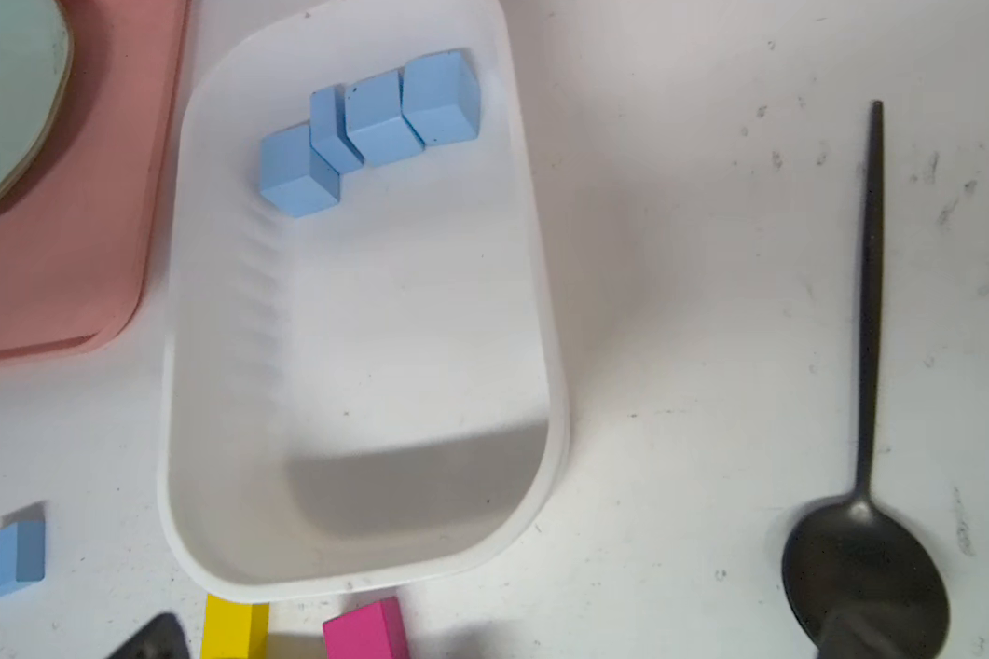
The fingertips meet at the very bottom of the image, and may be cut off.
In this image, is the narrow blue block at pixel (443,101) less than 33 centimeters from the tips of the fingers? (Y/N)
Y
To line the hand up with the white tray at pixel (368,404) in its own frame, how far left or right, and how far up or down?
6.6 centimeters to the left / 9.2 centimeters down
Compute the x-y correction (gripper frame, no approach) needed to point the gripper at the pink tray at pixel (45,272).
28.7 centimeters to the left / 7.9 centimeters down
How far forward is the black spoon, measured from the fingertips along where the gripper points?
9.2 centimeters
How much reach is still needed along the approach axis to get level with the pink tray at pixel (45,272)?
28.7 centimeters
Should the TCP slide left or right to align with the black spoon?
Right
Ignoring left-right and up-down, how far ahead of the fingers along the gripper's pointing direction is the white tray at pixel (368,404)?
18.0 centimeters
